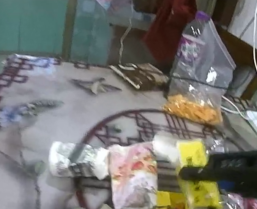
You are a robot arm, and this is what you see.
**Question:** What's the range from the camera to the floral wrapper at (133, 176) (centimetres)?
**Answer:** 30.9 centimetres

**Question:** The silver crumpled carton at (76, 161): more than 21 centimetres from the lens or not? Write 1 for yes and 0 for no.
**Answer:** 1

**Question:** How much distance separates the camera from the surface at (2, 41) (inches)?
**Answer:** 93.6 inches

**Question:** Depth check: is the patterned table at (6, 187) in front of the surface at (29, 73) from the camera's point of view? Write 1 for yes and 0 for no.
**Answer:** 1

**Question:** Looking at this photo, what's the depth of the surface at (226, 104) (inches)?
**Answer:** 29.3 inches

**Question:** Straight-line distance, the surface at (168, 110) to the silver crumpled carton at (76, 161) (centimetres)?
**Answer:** 32.1 centimetres

